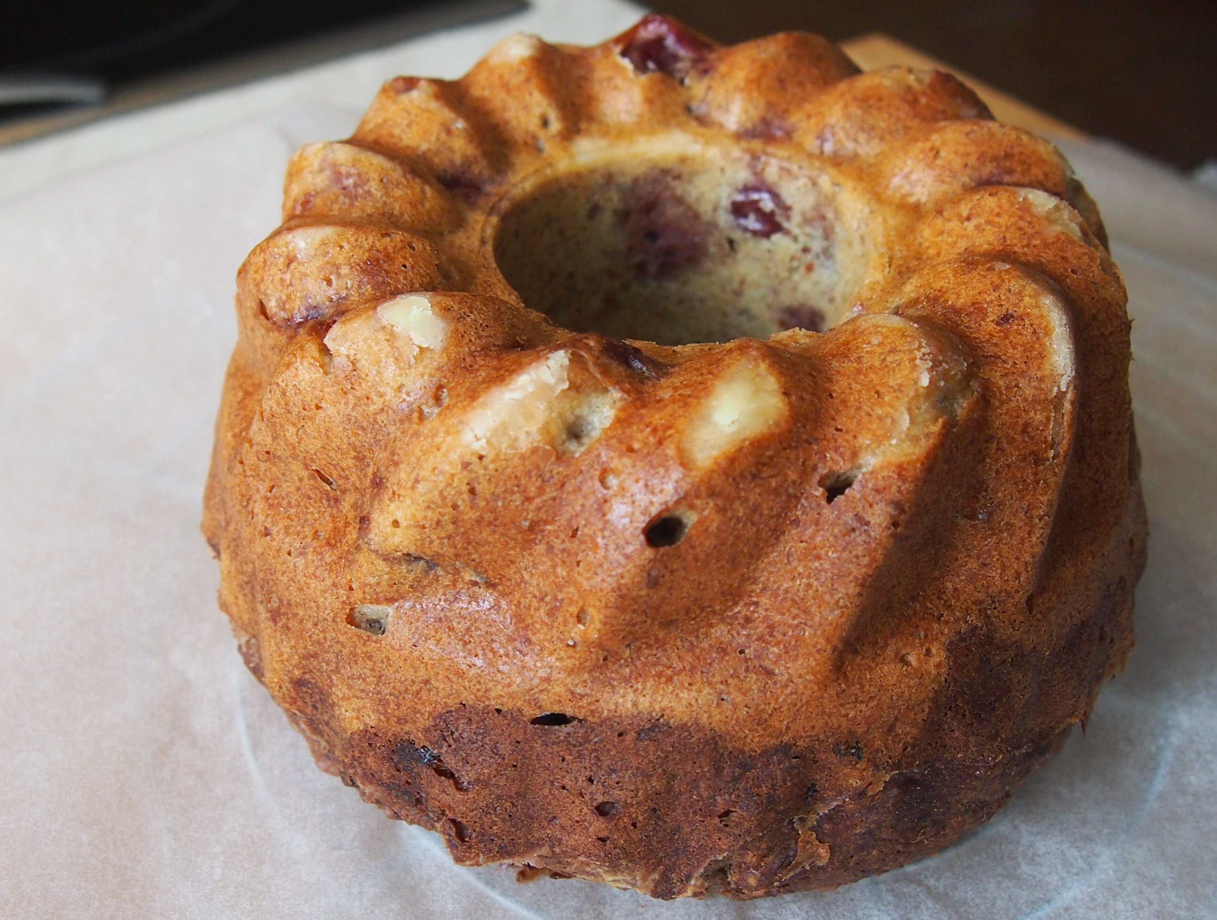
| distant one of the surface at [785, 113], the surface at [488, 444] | The surface at [785, 113] |
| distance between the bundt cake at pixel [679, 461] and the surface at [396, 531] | 2.6 inches |
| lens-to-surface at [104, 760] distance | 20.6 inches |
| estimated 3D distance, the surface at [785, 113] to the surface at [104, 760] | 10.2 inches |
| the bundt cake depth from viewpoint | 16.2 inches |
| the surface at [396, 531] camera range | 16.7 inches |
